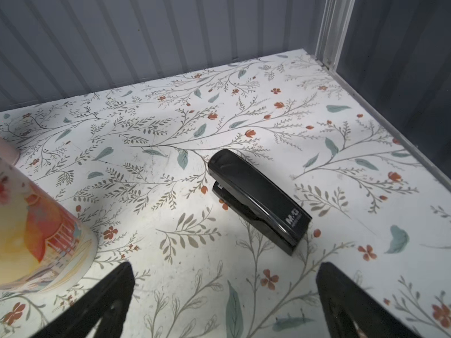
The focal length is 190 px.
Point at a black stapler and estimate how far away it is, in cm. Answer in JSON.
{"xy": [243, 187], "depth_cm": 16.3}
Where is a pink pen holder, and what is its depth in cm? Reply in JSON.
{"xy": [10, 154], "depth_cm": 29.9}
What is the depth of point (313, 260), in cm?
16.1
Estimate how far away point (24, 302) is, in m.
0.171
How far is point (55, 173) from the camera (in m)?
0.276
